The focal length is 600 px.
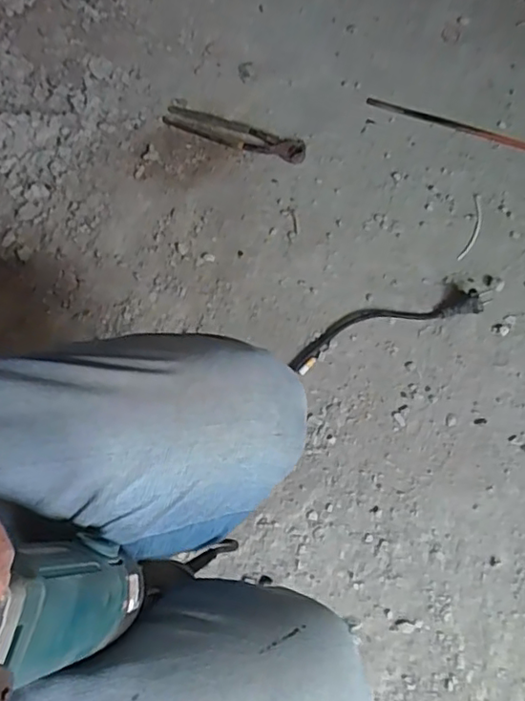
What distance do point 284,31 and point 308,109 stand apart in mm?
215

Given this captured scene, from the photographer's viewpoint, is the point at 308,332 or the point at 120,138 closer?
the point at 308,332

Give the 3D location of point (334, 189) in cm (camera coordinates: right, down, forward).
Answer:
(10.6, -23.4, 87.8)

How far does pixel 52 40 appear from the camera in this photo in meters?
0.97

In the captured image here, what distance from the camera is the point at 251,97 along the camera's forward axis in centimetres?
93.4

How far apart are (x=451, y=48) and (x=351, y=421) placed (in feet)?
2.12

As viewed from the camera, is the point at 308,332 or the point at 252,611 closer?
the point at 252,611

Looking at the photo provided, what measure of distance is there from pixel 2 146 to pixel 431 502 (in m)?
0.79

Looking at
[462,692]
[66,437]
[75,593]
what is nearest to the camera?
[75,593]

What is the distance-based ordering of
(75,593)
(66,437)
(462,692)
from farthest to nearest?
(462,692) → (66,437) → (75,593)

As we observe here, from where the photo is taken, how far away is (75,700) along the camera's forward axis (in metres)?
0.31

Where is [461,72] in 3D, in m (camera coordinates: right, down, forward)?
(0.314, -0.438, 0.946)

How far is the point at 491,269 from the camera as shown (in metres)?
0.80

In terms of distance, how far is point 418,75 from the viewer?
95.0 cm

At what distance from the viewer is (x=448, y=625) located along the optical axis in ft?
2.12

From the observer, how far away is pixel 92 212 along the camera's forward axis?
2.849 ft

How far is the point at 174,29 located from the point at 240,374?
806 millimetres

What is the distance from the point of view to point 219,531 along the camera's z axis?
1.322ft

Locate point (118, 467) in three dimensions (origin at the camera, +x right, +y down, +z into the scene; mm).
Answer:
(-86, 70, 356)

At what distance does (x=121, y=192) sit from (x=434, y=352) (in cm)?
50.3

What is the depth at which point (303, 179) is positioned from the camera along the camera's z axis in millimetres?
882

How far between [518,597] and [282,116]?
73.3cm

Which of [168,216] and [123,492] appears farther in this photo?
[168,216]
